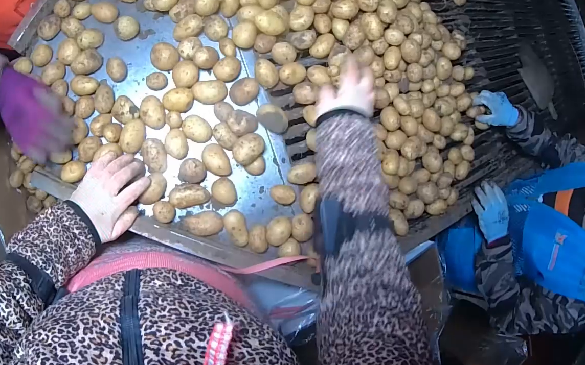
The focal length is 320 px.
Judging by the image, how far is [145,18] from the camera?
47.0 centimetres

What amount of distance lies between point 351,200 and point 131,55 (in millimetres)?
437

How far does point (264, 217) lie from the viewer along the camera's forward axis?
55.8cm

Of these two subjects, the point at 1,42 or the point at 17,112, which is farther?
the point at 1,42

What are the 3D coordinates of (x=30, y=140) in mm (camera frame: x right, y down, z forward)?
(-377, -57, 335)

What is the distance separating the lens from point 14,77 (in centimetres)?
28.7

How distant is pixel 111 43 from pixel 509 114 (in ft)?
2.902

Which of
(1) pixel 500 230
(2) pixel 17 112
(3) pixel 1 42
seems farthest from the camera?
(1) pixel 500 230

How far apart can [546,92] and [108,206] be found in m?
1.323

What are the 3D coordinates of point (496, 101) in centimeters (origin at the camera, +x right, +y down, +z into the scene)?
(50.7, -19.0, 63.8)

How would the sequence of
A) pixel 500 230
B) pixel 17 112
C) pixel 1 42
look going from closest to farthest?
pixel 17 112, pixel 1 42, pixel 500 230

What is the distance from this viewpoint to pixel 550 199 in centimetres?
53.6

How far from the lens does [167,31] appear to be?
0.490 m

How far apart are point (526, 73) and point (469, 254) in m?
0.625

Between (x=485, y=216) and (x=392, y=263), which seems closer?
(x=392, y=263)

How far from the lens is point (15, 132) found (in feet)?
1.041

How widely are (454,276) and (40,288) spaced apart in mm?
990

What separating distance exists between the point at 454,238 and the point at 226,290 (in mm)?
670

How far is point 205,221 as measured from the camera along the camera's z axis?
49.2cm

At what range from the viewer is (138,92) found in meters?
0.479

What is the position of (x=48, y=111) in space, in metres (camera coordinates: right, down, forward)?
(-0.336, -0.096, 0.332)

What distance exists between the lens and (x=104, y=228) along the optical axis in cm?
39.1
